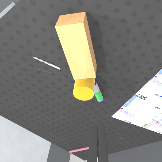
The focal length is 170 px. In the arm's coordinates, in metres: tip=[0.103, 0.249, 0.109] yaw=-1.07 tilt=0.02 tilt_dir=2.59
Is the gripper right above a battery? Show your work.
Battery: pixel (98, 93)
Spot straight below the gripper: (101, 22)
Offset right in the picture ≈ -0.004 m
Offset up in the picture ≈ -0.147 m
Picture right, in the arm's axes = (cos(yaw), sin(yaw)) = (cos(-1.07), sin(-1.07)) = (0.480, -0.877)
Picture up, in the arm's axes = (-sin(yaw), cos(yaw)) = (0.877, 0.480)
Move = offset right × picture right + offset up × picture up = -0.004 × (0.480, -0.877) + (-0.147) × (0.877, 0.480) = (-0.131, -0.067) m
Target = tip + move = (0.103, 0.249) + (-0.131, -0.067) = (-0.028, 0.182) m
Length of the move = √((-0.131)² + (-0.067)²) = 0.147 m
Lined up (within 0.02 m)? 0.147 ≥ 0.02, so no
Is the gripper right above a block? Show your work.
Block: pixel (77, 44)
Spot straight below the gripper: (101, 22)
Offset right in the picture ≈ -0.035 m
Offset up in the picture ≈ -0.018 m
Picture right, in the arm's axes = (cos(yaw), sin(yaw)) = (cos(-1.07), sin(-1.07)) = (0.480, -0.877)
Picture up, in the arm's axes = (-sin(yaw), cos(yaw)) = (0.877, 0.480)
Move = offset right × picture right + offset up × picture up = -0.035 × (0.480, -0.877) + (-0.018) × (0.877, 0.480) = (-0.033, 0.022) m
Target = tip + move = (0.103, 0.249) + (-0.033, 0.022) = (0.070, 0.271) m
Length of the move = √((-0.033)² + 0.022²) = 0.040 m
Lined up (within 0.02 m)? 0.040 ≥ 0.02, so no
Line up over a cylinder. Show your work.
Cylinder: pixel (84, 88)
Spot straight below the gripper: (101, 22)
Offset right in the picture ≈ -0.028 m
Offset up in the picture ≈ -0.099 m
Picture right, in the arm's axes = (cos(yaw), sin(yaw)) = (cos(-1.07), sin(-1.07)) = (0.480, -0.877)
Picture up, in the arm's axes = (-sin(yaw), cos(yaw)) = (0.877, 0.480)
Move = offset right × picture right + offset up × picture up = -0.028 × (0.480, -0.877) + (-0.099) × (0.877, 0.480) = (-0.100, -0.023) m
Target = tip + move = (0.103, 0.249) + (-0.100, -0.023) = (0.003, 0.226) m
Length of the move = √((-0.100)² + (-0.023)²) = 0.103 m
Already lined up (within 0.02 m)? 0.103 ≥ 0.02, so no
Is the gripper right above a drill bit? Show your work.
Drill bit: pixel (47, 63)
Spot straight below the gripper: (101, 22)
Offset right in the picture ≈ -0.100 m
Offset up in the picture ≈ -0.079 m
Picture right, in the arm's axes = (cos(yaw), sin(yaw)) = (cos(-1.07), sin(-1.07)) = (0.480, -0.877)
Picture up, in the arm's axes = (-sin(yaw), cos(yaw)) = (0.877, 0.480)
Move = offset right × picture right + offset up × picture up = -0.100 × (0.480, -0.877) + (-0.079) × (0.877, 0.480) = (-0.117, 0.050) m
Target = tip + move = (0.103, 0.249) + (-0.117, 0.050) = (-0.014, 0.299) m
Length of the move = √((-0.117)² + 0.050²) = 0.127 m
Lined up (within 0.02 m)? 0.127 ≥ 0.02, so no
